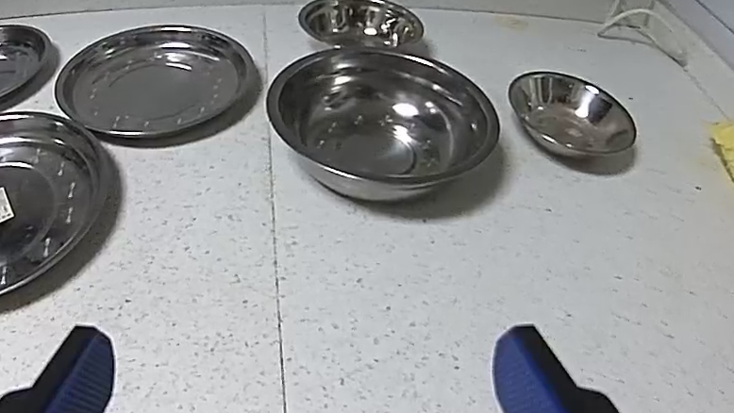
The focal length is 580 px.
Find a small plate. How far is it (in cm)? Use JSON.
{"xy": [162, 81], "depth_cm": 55.9}
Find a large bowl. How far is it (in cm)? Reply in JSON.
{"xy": [377, 123], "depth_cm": 51.9}
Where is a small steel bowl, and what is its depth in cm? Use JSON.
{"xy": [576, 120], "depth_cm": 54.7}
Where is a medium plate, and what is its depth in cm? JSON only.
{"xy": [0, 196], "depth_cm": 42.3}
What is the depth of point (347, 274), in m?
0.400
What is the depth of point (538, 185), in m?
0.475
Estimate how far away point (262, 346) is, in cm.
35.2
